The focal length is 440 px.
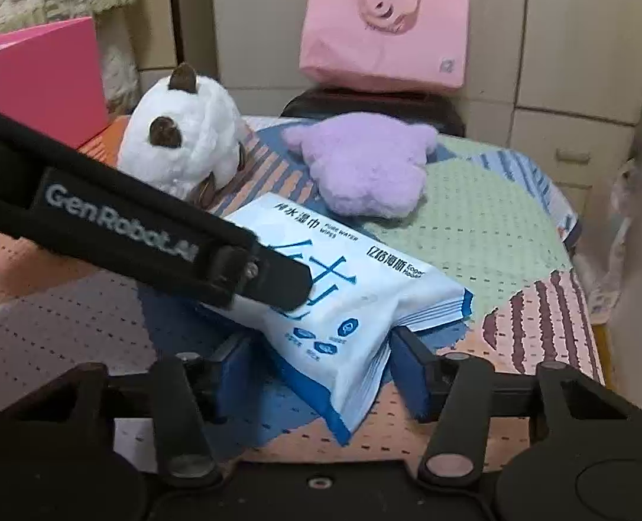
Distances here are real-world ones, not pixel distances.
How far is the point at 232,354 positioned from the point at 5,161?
7.4cm

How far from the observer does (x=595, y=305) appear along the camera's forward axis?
0.989 meters

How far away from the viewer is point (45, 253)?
21.9 centimetres

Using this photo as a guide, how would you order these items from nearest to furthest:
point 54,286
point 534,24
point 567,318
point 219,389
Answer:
point 219,389 → point 567,318 → point 54,286 → point 534,24

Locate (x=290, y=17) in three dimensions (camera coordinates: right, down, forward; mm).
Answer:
(-67, -538, 873)

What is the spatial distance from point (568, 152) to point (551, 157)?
4.8 cm

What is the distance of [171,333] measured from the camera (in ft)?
0.575

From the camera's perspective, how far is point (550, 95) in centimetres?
87.5

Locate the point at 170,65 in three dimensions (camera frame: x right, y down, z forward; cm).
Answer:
(-42.4, -54.6, 110.4)

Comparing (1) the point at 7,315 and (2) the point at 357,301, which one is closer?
(2) the point at 357,301

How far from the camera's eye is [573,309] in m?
0.180

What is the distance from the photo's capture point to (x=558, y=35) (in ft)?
2.576

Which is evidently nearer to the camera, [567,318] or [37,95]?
[567,318]

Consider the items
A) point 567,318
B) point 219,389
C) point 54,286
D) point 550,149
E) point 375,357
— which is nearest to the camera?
point 219,389

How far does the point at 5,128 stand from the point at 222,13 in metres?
0.998

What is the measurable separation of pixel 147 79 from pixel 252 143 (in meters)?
1.028

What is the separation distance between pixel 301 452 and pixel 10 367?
0.130m

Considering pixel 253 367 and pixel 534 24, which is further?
pixel 534 24

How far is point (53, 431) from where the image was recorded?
60 mm

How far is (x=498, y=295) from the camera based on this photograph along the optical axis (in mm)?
186

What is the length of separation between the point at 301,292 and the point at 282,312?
0.014 m

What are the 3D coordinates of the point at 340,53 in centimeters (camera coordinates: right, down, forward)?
(3.7, -39.4, 77.6)

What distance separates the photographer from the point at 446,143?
34.2cm
